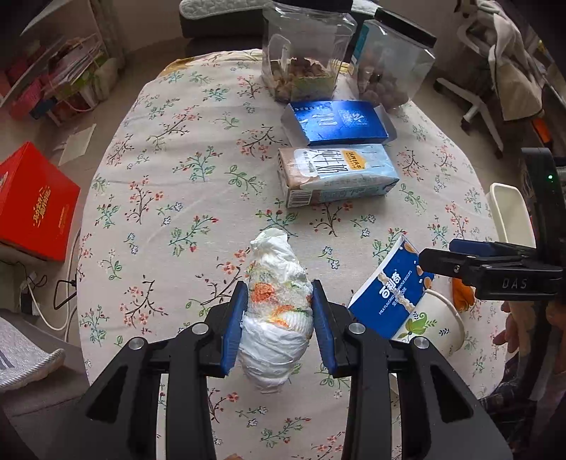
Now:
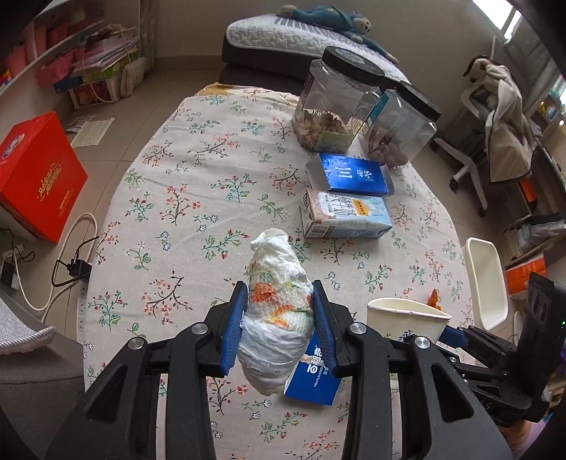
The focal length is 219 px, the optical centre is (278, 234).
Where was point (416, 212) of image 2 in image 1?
[429, 158]
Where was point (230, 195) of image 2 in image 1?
[194, 176]
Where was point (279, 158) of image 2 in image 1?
[248, 119]
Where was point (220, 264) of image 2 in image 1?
[190, 259]
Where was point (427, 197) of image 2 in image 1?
[439, 139]
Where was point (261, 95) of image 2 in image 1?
[223, 57]
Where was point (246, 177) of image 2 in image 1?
[209, 150]
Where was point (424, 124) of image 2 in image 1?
[419, 52]
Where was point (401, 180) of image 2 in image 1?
[404, 121]
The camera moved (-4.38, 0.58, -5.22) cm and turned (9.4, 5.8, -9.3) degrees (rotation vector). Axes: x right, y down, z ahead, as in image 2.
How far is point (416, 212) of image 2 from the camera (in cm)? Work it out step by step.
In image 1: (429, 158)
Lens distortion: too large to triangulate
Estimated depth: about 34.3 cm
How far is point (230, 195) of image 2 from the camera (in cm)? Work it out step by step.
In image 1: (194, 176)
Lens distortion: too large to triangulate
Estimated depth: about 26.9 cm
